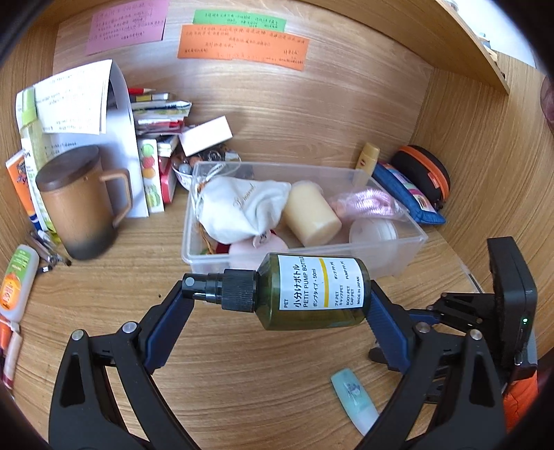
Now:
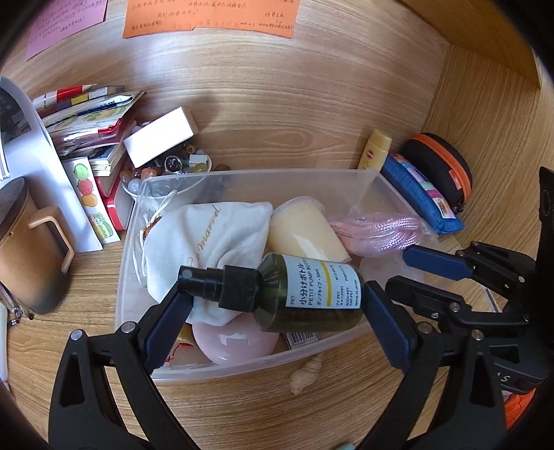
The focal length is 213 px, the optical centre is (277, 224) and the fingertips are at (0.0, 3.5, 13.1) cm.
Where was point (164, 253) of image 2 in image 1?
[218, 201]
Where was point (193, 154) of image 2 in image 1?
[228, 152]
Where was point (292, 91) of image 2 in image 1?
[301, 111]
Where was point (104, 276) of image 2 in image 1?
[150, 234]
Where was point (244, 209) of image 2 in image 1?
[272, 182]
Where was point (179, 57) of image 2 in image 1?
[220, 79]
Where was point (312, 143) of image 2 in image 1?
[316, 152]
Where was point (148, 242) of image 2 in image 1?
[205, 195]
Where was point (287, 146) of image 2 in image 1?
[297, 154]
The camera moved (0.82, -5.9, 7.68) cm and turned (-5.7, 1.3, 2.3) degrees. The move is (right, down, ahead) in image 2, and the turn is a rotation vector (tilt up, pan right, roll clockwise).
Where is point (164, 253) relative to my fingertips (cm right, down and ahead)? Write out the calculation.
Match in image 1: (218, 201)
Lens distortion: too large to triangulate
Estimated depth ~ 11.9 cm
Right of the camera ~ -7.0 cm
Down from the camera ~ 1.8 cm
From the fingertips = (right, down, depth) - fingertips = (-7.0, 1.8, 11.9) - (0.0, 3.5, 13.1) = (-7.0, -1.7, -1.2) cm
Between the fingers? no
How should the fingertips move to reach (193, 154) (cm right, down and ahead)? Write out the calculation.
Match in image 1: (228, 152)
Lens distortion: too large to triangulate
Estimated depth ~ 22.6 cm
Right of the camera ~ -9.8 cm
Down from the camera ~ -8.1 cm
From the fingertips = (right, down, depth) - fingertips = (-9.8, -8.1, 22.6) - (0.0, 3.5, 13.1) = (-9.8, -11.6, 9.5) cm
Between the fingers? no
